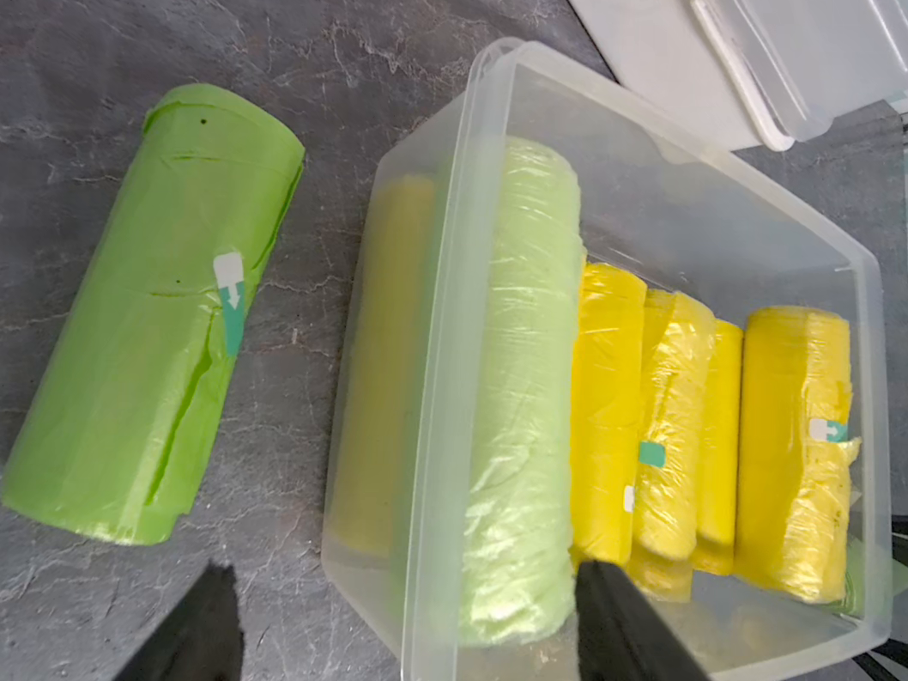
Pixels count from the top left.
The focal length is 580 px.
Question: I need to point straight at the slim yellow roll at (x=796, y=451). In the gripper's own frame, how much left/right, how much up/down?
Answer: 204 millimetres to the right, 120 millimetres down

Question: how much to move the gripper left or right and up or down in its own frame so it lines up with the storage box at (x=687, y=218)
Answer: 149 millimetres to the right, 22 millimetres down

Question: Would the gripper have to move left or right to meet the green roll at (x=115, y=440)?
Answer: left

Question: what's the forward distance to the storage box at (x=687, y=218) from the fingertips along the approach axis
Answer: around 218 millimetres

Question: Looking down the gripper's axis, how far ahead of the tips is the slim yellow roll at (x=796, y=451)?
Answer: around 164 millimetres

